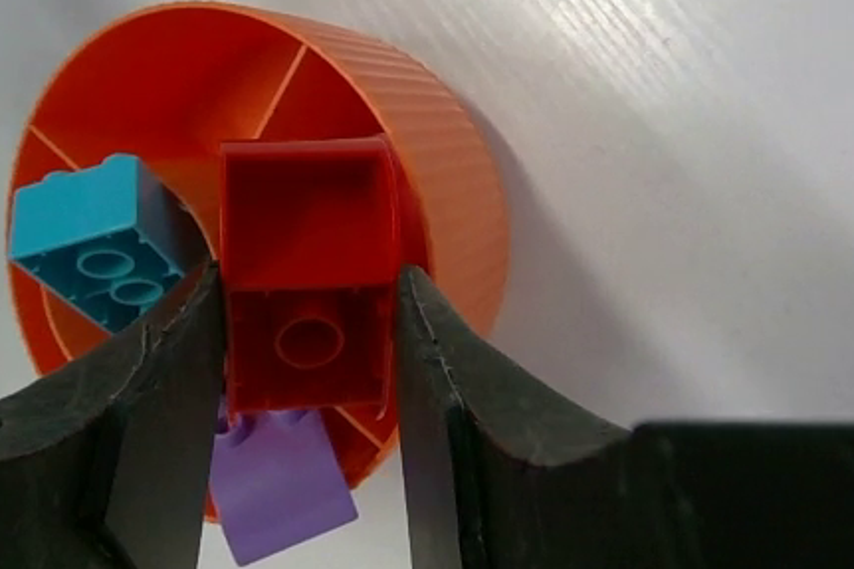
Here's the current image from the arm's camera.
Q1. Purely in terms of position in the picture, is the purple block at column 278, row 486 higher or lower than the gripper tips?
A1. Lower

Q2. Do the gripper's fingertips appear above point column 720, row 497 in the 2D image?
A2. Yes

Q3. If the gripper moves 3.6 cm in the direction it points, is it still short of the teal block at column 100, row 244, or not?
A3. No

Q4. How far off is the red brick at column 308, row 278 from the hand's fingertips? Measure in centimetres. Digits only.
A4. 0.7

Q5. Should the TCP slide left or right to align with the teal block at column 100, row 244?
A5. left

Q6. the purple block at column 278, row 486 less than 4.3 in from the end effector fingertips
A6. Yes

